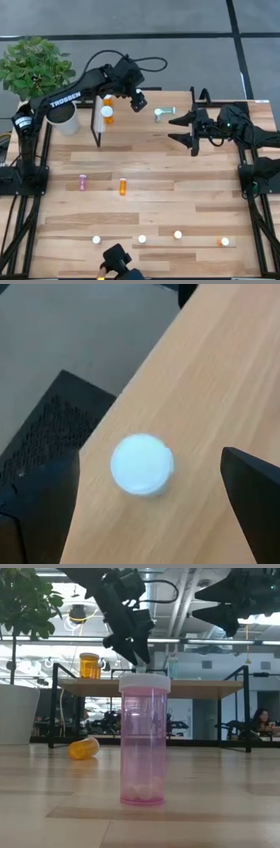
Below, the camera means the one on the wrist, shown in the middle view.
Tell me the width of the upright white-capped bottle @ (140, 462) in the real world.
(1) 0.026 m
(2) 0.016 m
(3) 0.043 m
(1) 0.026 m
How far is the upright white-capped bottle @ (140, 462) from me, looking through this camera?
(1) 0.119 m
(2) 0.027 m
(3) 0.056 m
(1) 0.119 m
